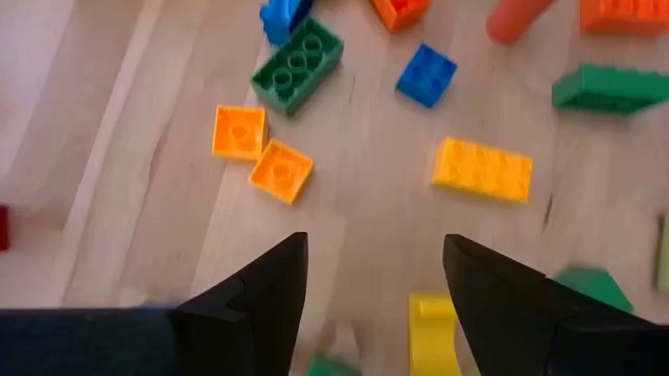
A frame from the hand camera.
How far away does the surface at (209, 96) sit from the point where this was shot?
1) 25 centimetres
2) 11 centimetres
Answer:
1) 25 centimetres
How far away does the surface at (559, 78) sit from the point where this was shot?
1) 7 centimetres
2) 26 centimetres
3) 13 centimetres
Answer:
2) 26 centimetres
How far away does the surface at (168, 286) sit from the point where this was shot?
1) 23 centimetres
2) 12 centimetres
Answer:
1) 23 centimetres
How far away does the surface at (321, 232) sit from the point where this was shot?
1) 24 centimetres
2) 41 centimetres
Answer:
1) 24 centimetres
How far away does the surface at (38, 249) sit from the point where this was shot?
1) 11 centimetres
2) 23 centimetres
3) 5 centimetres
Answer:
2) 23 centimetres
